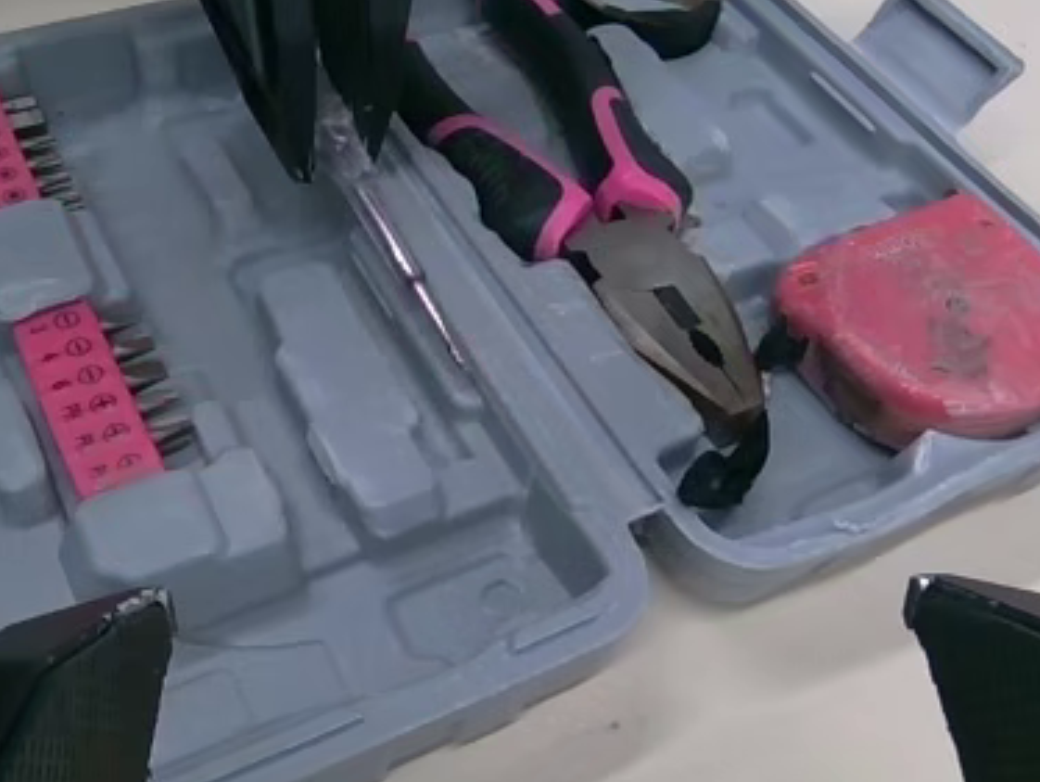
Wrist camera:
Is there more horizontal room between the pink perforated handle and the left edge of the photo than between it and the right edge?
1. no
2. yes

1

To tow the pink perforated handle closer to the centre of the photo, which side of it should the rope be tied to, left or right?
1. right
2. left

1

